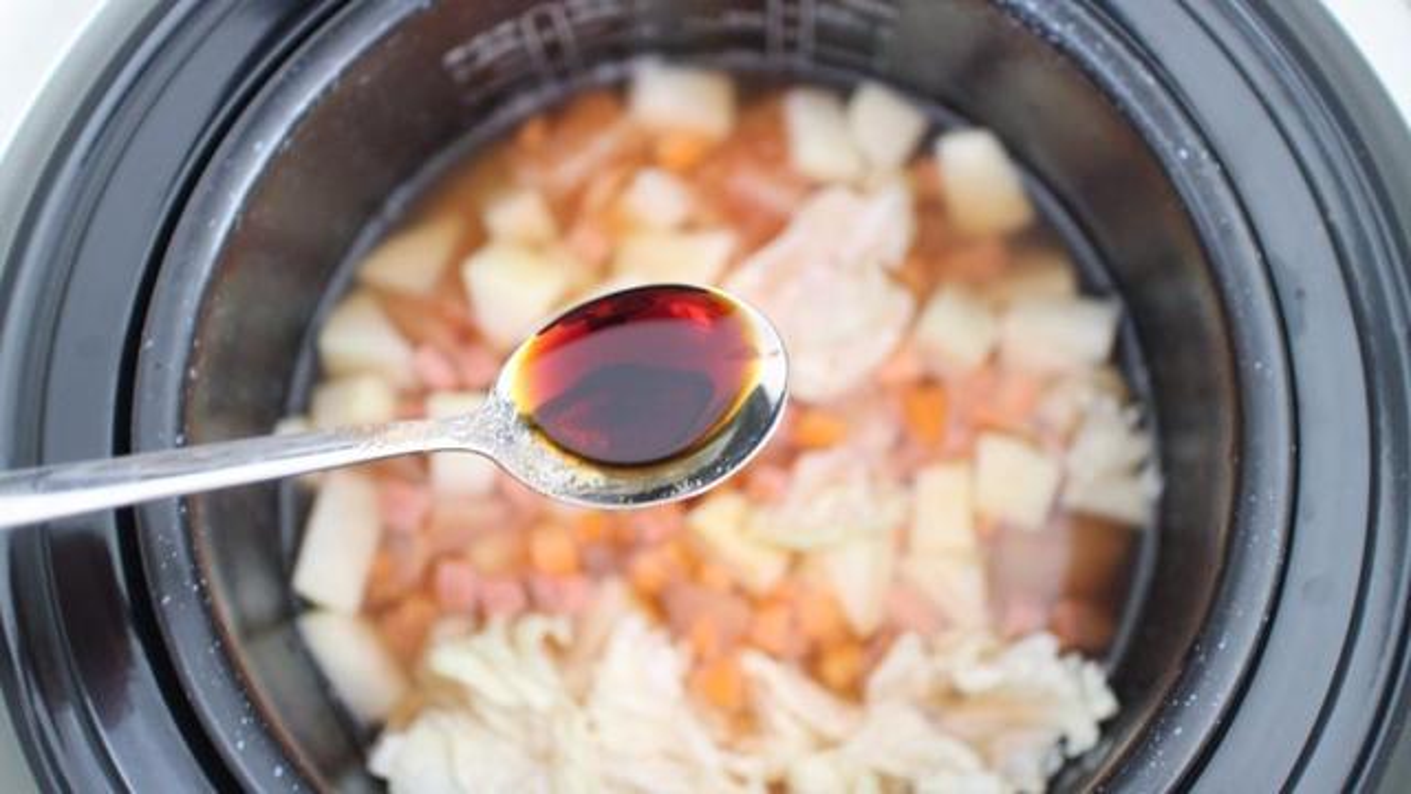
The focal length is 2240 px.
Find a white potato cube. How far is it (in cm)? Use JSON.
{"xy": [338, 543], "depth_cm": 42.5}
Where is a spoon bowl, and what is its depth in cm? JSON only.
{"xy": [647, 477], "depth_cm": 38.4}
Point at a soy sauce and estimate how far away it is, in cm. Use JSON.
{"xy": [638, 373], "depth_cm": 38.9}
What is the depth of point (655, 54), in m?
0.453
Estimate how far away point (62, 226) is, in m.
0.369
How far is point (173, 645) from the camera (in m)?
0.351
